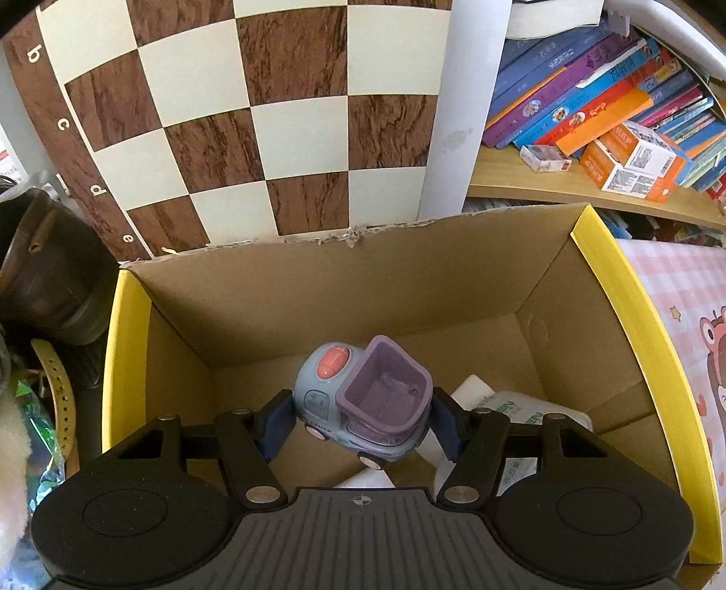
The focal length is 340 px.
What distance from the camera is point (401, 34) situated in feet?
0.241

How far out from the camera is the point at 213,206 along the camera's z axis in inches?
4.68

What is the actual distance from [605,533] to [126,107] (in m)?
0.165

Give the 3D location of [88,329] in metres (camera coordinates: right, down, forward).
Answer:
(-0.175, 0.010, 0.162)

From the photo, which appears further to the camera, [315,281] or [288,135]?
[315,281]

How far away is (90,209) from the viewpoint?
102mm

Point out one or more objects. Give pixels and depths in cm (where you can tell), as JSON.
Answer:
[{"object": "brown bag", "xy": [50, 268]}, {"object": "blue-grey toy truck", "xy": [359, 400], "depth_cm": 12.3}, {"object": "open cardboard box", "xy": [318, 291], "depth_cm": 16.5}, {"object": "chessboard", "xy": [254, 118], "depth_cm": 9.2}]

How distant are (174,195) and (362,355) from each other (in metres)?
0.096

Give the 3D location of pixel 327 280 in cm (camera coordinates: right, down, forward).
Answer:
(-1.7, -1.6, 15.9)

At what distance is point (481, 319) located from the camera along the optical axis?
0.244m

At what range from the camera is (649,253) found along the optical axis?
306 millimetres

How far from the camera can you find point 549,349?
21.1 cm

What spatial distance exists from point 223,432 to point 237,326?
0.099 metres

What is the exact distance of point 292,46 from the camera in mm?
73

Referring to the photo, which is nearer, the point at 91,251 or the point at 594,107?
the point at 91,251

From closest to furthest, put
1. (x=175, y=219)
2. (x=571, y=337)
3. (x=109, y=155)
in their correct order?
(x=109, y=155) → (x=175, y=219) → (x=571, y=337)

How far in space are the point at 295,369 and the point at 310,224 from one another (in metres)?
0.114

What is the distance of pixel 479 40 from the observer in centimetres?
14.1
